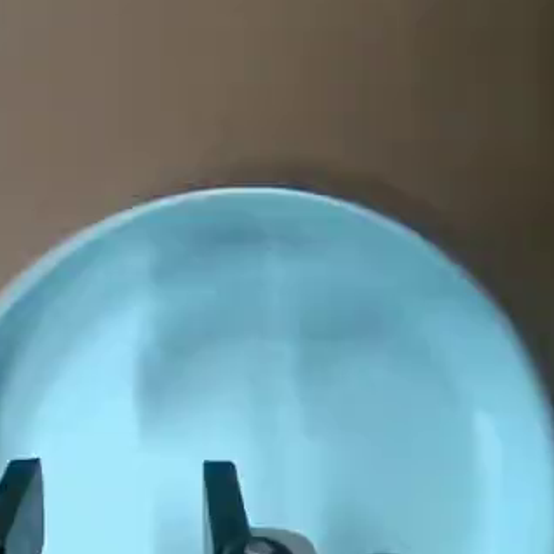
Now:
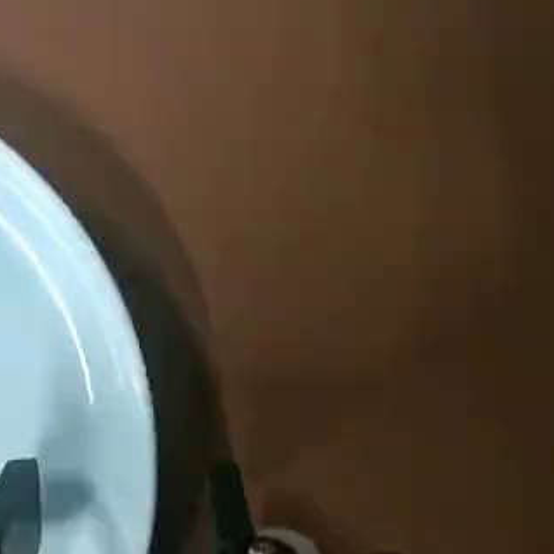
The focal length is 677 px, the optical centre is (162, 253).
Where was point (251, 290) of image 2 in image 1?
out of view
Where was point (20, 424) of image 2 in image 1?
[416, 477]
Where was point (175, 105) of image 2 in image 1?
[523, 226]
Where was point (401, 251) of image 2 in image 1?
out of view
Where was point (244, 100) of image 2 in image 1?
out of view
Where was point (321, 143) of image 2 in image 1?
out of view
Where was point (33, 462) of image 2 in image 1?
on the gripper
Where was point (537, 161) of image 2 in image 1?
out of view
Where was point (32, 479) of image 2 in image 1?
on the gripper
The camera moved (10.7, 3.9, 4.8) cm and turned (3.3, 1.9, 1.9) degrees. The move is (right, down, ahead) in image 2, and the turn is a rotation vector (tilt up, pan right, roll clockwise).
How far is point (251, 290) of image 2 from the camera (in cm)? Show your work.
Match in image 1: out of view, so can't triangulate
Depth ≈ 17.3 cm
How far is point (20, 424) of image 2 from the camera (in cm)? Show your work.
Match in image 1: (416, 477)
Lens distortion: small
With the camera's turn undone = (416, 477) rotated by (-3.3, -1.9, -1.9) degrees = (404, 510)
Disparity in x = 404 - 20 = 384 px
Pixels from centre = 404 - 162 = 242 px
Depth = (focal length × move right - pixels from centre × move ahead) / disparity = (677 × 10.7 - 242 × 4.8) / 384 = (7243.9 - 1161.6) / 384 = 6082.3 / 384 = 15.8 cm
